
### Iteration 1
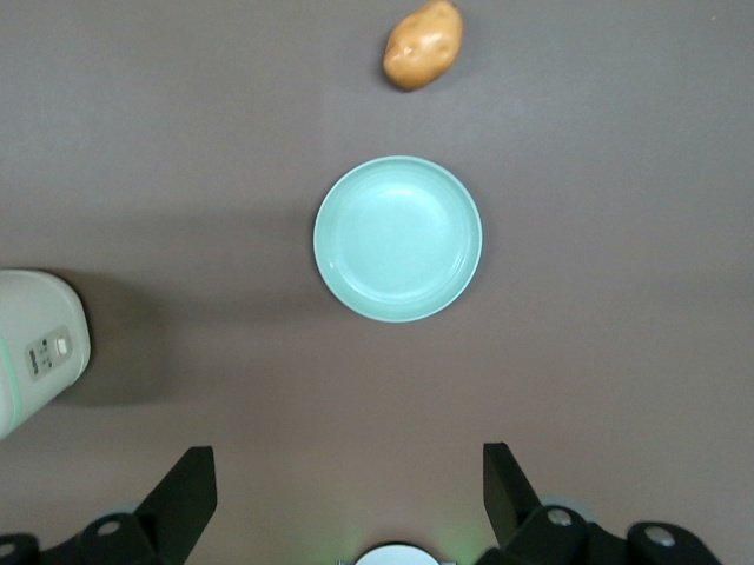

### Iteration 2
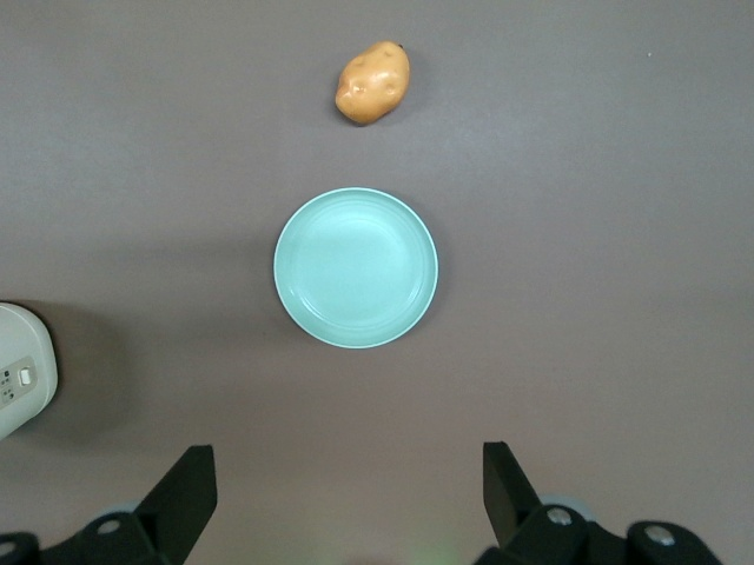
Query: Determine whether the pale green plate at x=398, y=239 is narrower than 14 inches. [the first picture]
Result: yes
